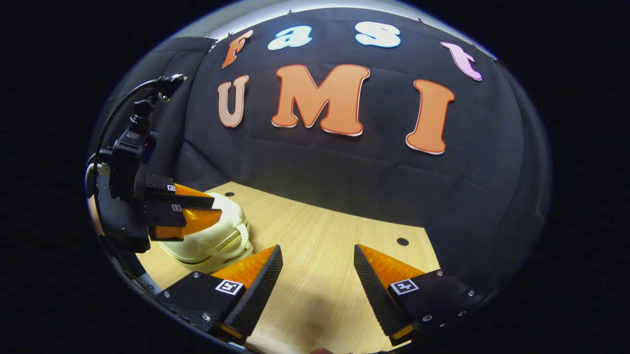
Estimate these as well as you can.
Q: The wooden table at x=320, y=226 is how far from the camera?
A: approx. 600 millimetres
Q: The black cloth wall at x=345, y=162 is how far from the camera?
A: approx. 580 millimetres
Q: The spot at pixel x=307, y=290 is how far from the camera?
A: approx. 329 millimetres
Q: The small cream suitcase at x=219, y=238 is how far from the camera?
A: approx. 298 millimetres
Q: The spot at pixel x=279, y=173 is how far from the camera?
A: approx. 715 millimetres
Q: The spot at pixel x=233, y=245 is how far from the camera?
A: approx. 340 millimetres
